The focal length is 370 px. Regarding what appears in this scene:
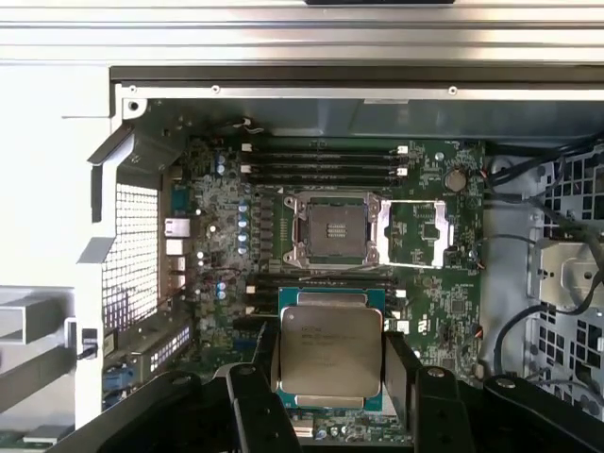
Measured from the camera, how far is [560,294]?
0.929ft

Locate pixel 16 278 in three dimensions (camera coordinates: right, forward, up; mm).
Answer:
(-316, 407, -53)

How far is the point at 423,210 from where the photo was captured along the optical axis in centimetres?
36.6

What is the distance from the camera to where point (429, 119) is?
0.292m

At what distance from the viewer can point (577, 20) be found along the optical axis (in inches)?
7.85

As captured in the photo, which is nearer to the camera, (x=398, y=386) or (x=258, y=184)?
(x=398, y=386)

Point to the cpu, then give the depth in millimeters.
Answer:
(331,348), 159 millimeters

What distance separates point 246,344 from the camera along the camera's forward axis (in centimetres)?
37.0

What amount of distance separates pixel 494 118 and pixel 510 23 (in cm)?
8.7

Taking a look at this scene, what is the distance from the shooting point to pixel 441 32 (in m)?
0.203

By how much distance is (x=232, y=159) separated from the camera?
371 millimetres

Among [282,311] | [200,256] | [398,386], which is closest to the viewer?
[398,386]

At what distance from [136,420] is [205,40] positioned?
0.643ft

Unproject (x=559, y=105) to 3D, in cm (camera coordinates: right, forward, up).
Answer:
(15.9, 22.9, 7.8)

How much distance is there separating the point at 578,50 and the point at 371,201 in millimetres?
195

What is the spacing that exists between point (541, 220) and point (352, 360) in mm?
311

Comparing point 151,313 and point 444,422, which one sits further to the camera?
point 151,313

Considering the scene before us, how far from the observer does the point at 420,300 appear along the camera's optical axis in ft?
1.214
